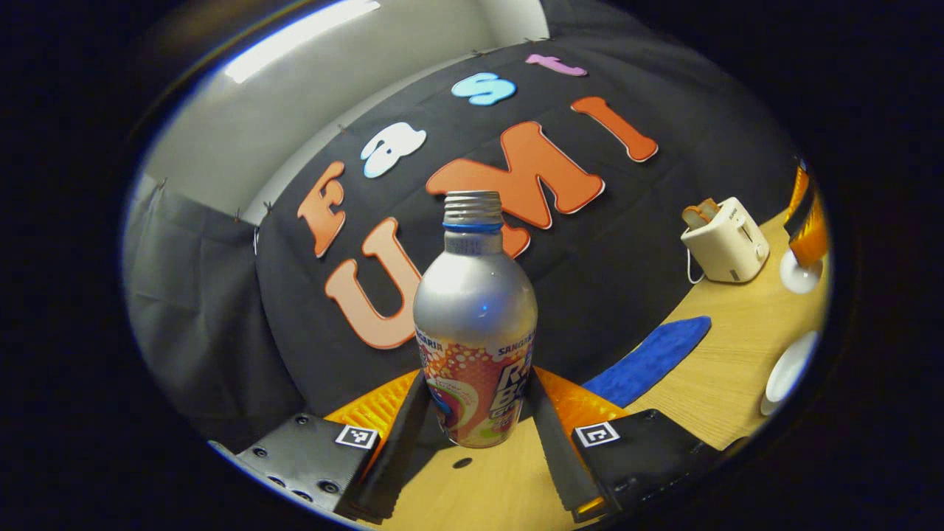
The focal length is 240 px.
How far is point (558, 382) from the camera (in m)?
0.11
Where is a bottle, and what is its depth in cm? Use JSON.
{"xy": [473, 304], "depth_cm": 8.9}
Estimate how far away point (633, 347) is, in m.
0.42
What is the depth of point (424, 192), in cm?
55.9
